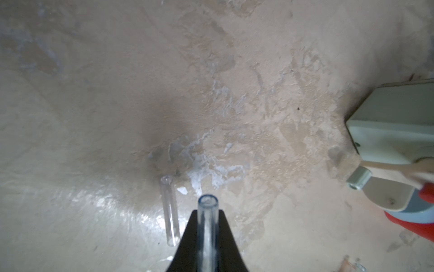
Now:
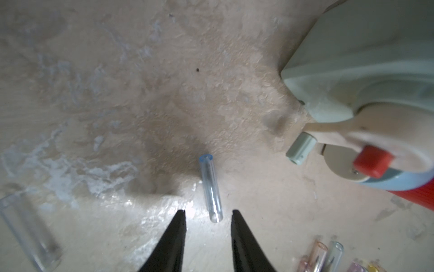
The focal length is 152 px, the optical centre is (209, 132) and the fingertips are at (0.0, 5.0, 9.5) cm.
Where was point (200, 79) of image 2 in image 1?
[298, 115]
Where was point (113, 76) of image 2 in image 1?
[250, 103]
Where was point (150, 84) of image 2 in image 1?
[269, 113]
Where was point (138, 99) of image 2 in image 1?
[260, 122]
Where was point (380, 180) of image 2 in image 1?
[414, 212]
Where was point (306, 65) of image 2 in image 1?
[376, 122]
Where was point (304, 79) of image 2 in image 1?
[372, 130]
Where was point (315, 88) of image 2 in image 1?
[379, 138]
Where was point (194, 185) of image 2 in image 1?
[276, 193]
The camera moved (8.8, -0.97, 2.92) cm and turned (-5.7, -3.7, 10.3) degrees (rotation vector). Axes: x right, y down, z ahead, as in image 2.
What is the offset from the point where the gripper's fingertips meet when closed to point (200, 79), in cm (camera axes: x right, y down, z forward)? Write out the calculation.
Match in image 1: (298, 115)
Lens distortion: small
Corrected for the turn = (298, 115) rotated by (5.7, 3.7, -10.3) degrees = (308, 81)
Disparity in x = 308 − 200 = 108 px
Pixels from centre = 308 − 209 = 99 px
Depth = (focal length × move right − pixels from centre × move ahead) / disparity = (152 × 8.8 − 99 × 2.92) / 108 = (1337.6 − 289.08) / 108 = 1048.52 / 108 = 9.7 cm
Right of the camera ≈ -0.6 cm
Down from the camera ≈ -3.1 cm
Offset = (right, down, depth) − fingertips = (-0.6, -3.1, 9.7) − (0.0, 5.0, 9.5) = (-0.6, -8.1, 0.2) cm
Between the fingers? no
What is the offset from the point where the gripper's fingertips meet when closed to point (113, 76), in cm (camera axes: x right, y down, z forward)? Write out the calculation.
Match in image 1: (250, 103)
Lens distortion: small
Corrected for the turn = (250, 103) rotated by (5.7, 3.7, -10.3) degrees = (254, 78)
Disparity in x = 254 − 113 = 141 px
Pixels from centre = 254 − 209 = 45 px
Depth = (focal length × move right − pixels from centre × move ahead) / disparity = (152 × 8.8 − 45 × 2.92) / 141 = (1337.6 − 131.4) / 141 = 1206.2 / 141 = 8.6 cm
Right of the camera ≈ -5.4 cm
Down from the camera ≈ -2.9 cm
Offset = (right, down, depth) − fingertips = (-5.4, -2.9, 8.6) − (0.0, 5.0, 9.5) = (-5.4, -7.9, -0.9) cm
Between the fingers? no
